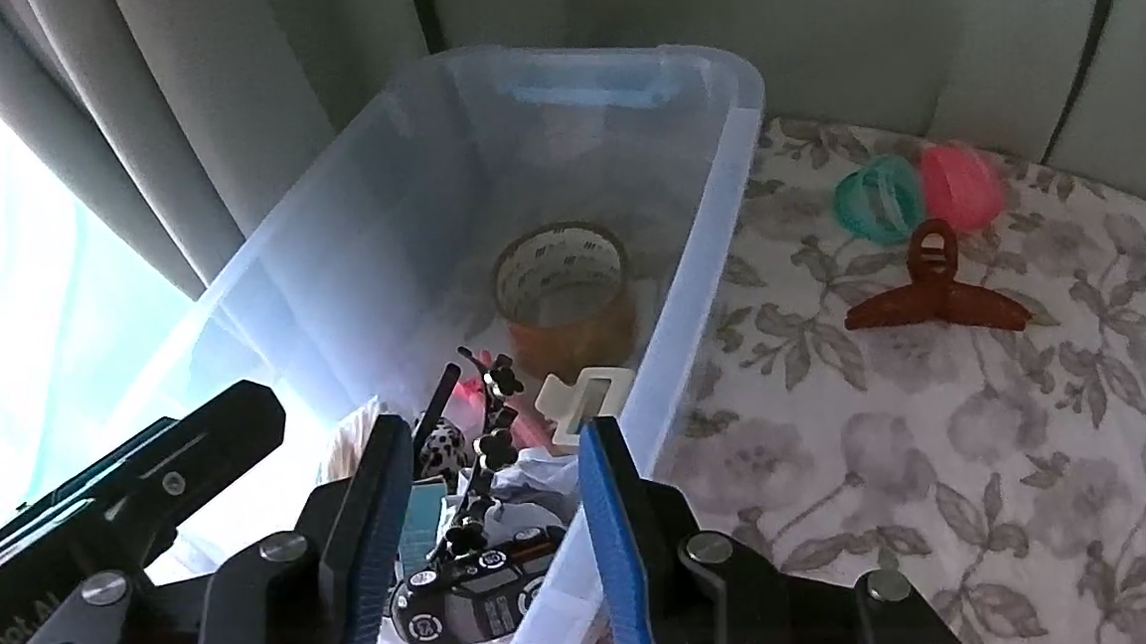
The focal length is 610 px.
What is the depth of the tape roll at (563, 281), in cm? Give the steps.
True span ≈ 9.2 cm
Edge pixels: (541, 227), (592, 365)
Apparent span = √((592 − 541)² + (365 − 227)²) = 147 px
Distance from the camera = focal length × true span / apparent span = 610 × 9.2 / 147 = 38.2 cm
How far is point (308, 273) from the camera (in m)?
0.305
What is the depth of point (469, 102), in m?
0.351
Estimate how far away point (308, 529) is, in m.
0.087
